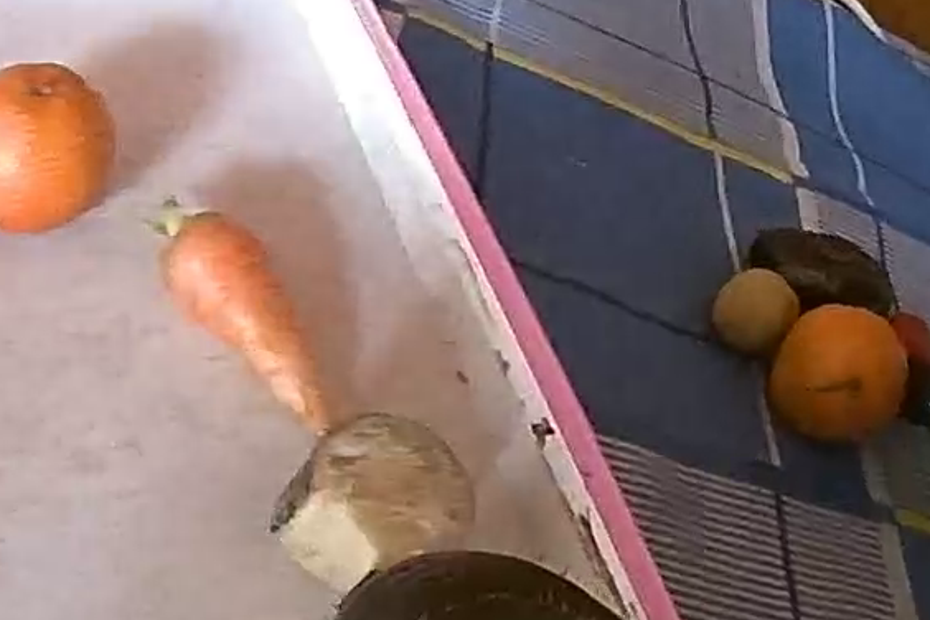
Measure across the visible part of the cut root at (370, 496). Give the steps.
Actual size ~ 3.7 cm
Edges: (274, 537), (457, 461)
Size in the image = sqrt((457 - 274)**2 + (537 - 461)**2) = 198 px
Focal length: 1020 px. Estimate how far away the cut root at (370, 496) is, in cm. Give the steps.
Depth = focal length * actual size / size in the image = 1020 * 3.7 / 198 = 19.1 cm
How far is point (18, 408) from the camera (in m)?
0.19
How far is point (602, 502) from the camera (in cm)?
19.8
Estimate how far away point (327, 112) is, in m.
0.28
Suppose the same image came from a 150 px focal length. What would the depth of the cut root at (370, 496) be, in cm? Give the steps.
Depth = focal length * actual size / size in the image = 150 * 3.7 / 198 = 2.8 cm
